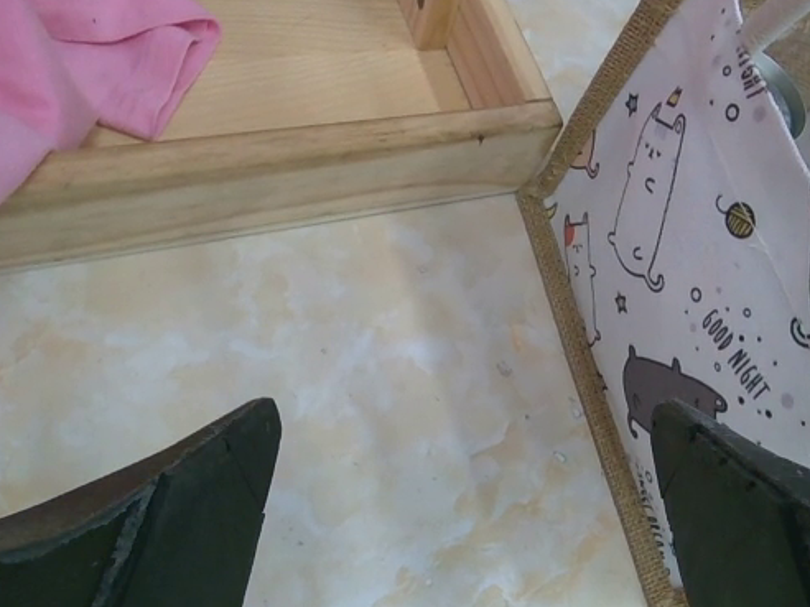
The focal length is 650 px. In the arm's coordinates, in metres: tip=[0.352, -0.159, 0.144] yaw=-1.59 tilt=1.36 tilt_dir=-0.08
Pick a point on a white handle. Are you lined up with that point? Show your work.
White handle: at (779, 13)
Going straight down, the gripper lands at: (388, 523)
Gap right in the image ≈ 0.079 m
Gap up in the image ≈ 0.111 m
Image right, in the arm's axes = (cos(yaw), sin(yaw)) = (cos(-1.59), sin(-1.59)) = (-0.019, -1.000)
Image up, in the arm's axes = (-sin(yaw), cos(yaw)) = (1.000, -0.019)
Move = gap right × image right + gap up × image up = 0.079 × (-0.019, -1.000) + 0.111 × (1.000, -0.019) = (0.109, -0.081) m
Goal = tip + move = (0.352, -0.159) + (0.109, -0.081) = (0.461, -0.240) m
Length of the move = √(0.109² + (-0.081)²) = 0.136 m
Lined up (within 0.02 m)? 0.136 ≥ 0.02, so no
